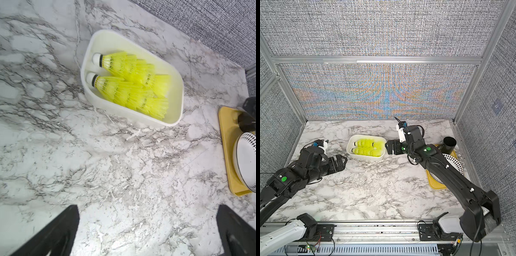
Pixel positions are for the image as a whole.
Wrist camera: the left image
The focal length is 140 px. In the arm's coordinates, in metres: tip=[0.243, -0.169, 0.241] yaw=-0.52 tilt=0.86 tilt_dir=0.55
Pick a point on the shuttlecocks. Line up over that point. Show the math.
Shuttlecocks: at (131, 84)
Going straight down, the gripper lands at: (89, 184)
Offset right in the image ≈ 0.068 m
Offset up in the image ≈ 0.207 m
Image right, in the arm's axes = (cos(yaw), sin(yaw)) = (cos(-0.52), sin(-0.52)) = (0.868, -0.497)
Image up, in the arm's axes = (-sin(yaw), cos(yaw)) = (0.497, 0.868)
Move = offset right × image right + offset up × image up = 0.068 × (0.868, -0.497) + 0.207 × (0.497, 0.868) = (0.162, 0.146) m
Goal = tip + move = (0.243, -0.169) + (0.162, 0.146) = (0.405, -0.023) m
Length of the move = √(0.162² + 0.146²) = 0.218 m
Already lined up (within 0.02 m)? 0.218 ≥ 0.02, so no
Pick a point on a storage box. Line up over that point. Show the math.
Storage box: at (179, 89)
Going straight down, the gripper lands at: (89, 184)
Offset right in the image ≈ 0.197 m
Offset up in the image ≈ 0.220 m
Image right, in the arm's axes = (cos(yaw), sin(yaw)) = (cos(-0.52), sin(-0.52)) = (0.868, -0.497)
Image up, in the arm's axes = (-sin(yaw), cos(yaw)) = (0.497, 0.868)
Move = offset right × image right + offset up × image up = 0.197 × (0.868, -0.497) + 0.220 × (0.497, 0.868) = (0.280, 0.093) m
Goal = tip + move = (0.243, -0.169) + (0.280, 0.093) = (0.523, -0.076) m
Length of the move = √(0.280² + 0.093²) = 0.295 m
Already lined up (within 0.02 m)? 0.295 ≥ 0.02, so no
